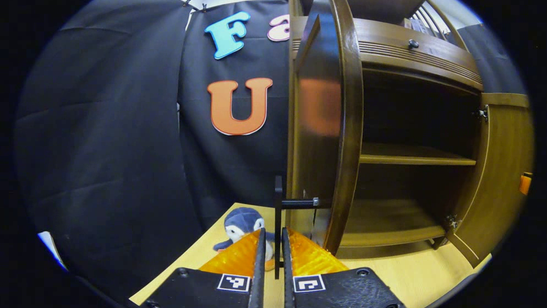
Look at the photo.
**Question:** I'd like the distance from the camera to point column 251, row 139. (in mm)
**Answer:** Estimated at 738 mm.

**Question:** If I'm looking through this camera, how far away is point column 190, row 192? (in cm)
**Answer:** Point column 190, row 192 sits about 81.5 cm away.

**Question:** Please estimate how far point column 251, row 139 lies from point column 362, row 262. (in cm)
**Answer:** The distance is about 67.9 cm.

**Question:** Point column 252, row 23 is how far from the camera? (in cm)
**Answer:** 63.3 cm, roughly.

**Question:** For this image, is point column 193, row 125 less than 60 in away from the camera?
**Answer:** Yes

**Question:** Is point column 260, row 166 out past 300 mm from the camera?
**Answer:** Yes

